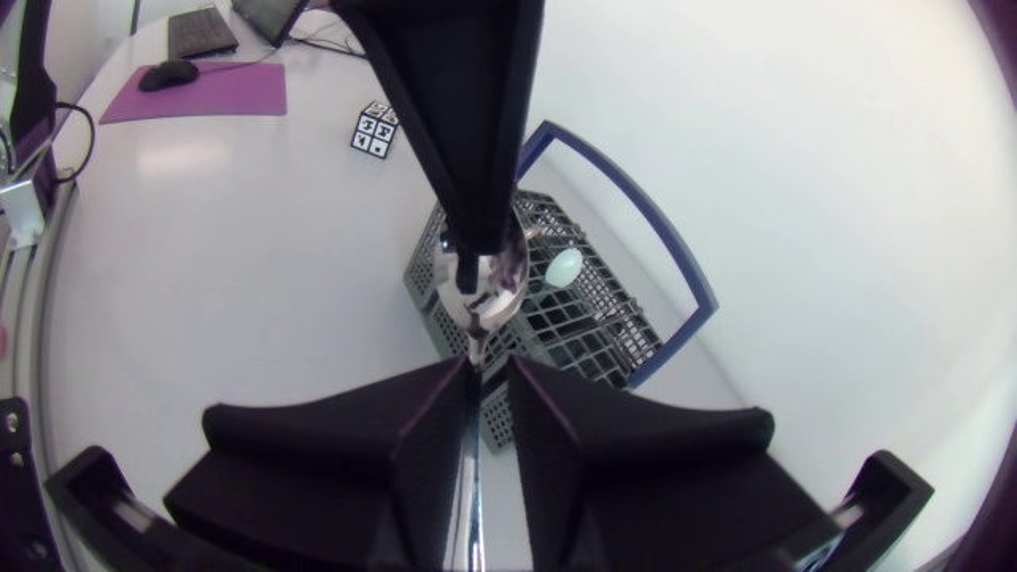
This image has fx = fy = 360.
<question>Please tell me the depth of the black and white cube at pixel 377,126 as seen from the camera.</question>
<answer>47.2 cm.</answer>
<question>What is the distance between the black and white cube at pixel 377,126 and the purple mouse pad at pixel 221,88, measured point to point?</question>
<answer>32.5 cm.</answer>
